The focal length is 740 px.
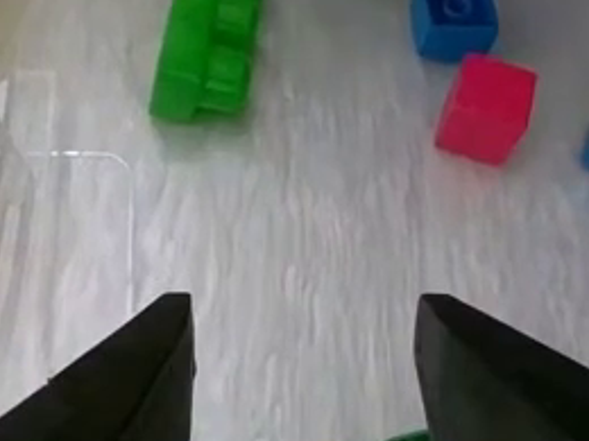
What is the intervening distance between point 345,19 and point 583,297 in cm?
16.3

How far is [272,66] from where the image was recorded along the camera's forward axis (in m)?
0.334

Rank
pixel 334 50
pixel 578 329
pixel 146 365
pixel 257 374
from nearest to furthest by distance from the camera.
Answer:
pixel 146 365, pixel 257 374, pixel 578 329, pixel 334 50

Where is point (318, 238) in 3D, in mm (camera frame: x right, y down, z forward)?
(8, 7, 297)

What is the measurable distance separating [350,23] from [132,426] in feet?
1.013

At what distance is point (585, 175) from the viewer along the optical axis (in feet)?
1.074

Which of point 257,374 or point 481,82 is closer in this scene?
point 257,374

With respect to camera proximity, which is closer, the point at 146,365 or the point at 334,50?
the point at 146,365

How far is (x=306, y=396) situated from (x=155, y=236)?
0.085 meters

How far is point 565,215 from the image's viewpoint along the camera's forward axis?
317 mm

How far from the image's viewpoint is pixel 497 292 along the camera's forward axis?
0.974 ft

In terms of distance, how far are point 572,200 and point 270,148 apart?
0.128m

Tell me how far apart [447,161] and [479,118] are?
2.7 centimetres

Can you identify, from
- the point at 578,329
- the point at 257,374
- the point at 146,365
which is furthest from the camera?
the point at 578,329

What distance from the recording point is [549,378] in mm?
80

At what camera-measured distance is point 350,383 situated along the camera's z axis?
0.272 m

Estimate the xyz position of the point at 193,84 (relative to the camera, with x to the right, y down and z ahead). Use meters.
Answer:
(-0.041, -0.055, 0.292)

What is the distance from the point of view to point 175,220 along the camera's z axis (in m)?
0.292

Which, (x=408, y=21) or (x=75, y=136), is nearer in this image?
(x=75, y=136)

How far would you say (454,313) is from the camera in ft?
0.325

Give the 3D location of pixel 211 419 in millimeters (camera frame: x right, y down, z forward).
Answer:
(-30, 70, 259)

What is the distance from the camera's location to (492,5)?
336 mm

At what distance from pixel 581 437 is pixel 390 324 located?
219 millimetres
